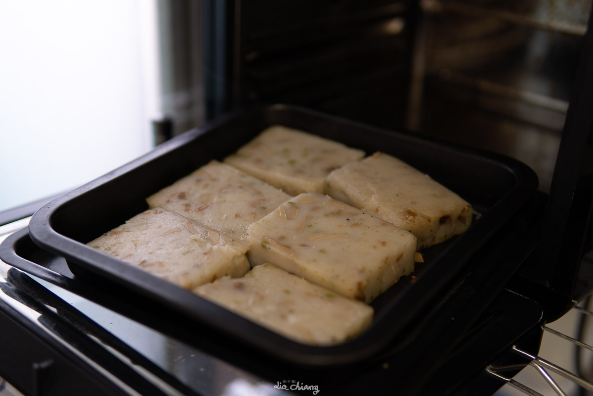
Input: More than 71 cm between the camera and the rectangular rice cake piece at 290,306?
(A) No
(B) Yes
Output: A
Input: camera to pixel 468,183 distance pls
(A) 29.3 cm
(B) 57.0 cm
Output: B
Input: Report the depth value at pixel 302,131.
(A) 63.7 cm
(B) 97.1 cm
Output: A
Input: For this image, is pixel 51,16 less than 30 cm away from the camera?
(A) Yes
(B) No
Output: B
